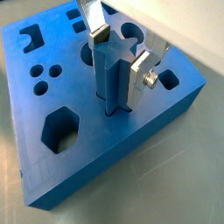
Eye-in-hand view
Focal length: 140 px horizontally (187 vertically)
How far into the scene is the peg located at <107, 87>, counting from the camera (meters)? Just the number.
0.122
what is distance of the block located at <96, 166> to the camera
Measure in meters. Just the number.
0.147
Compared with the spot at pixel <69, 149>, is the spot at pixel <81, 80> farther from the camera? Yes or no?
yes
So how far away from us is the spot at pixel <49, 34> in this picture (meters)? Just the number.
0.215
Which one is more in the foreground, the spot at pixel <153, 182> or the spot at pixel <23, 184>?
spot at pixel <23, 184>
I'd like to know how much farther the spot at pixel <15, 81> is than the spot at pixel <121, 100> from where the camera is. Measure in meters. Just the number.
0.035
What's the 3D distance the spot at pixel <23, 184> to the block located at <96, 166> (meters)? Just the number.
0.070
